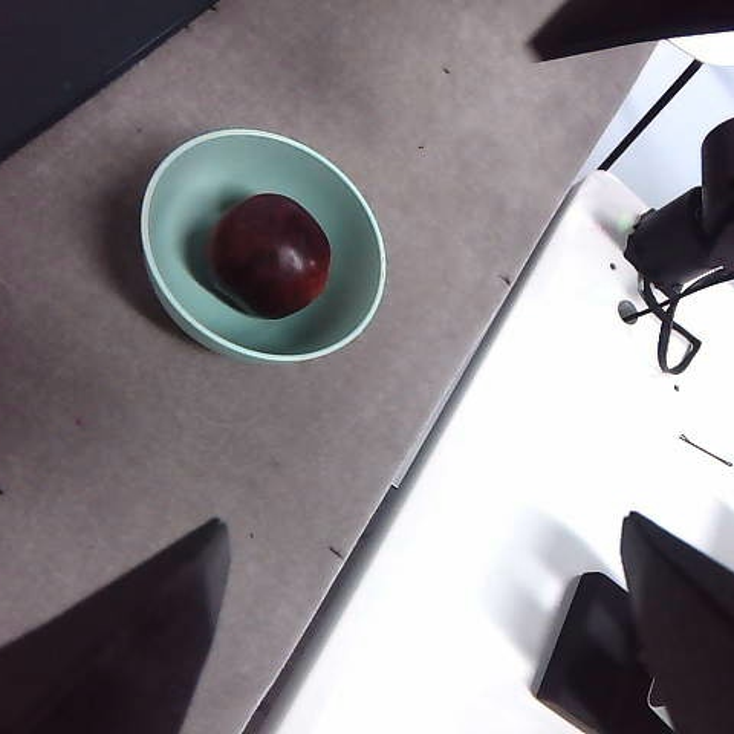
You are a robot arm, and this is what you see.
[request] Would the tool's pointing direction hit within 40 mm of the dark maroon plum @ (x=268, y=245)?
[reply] No.
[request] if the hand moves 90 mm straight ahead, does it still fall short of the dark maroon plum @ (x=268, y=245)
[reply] Yes.
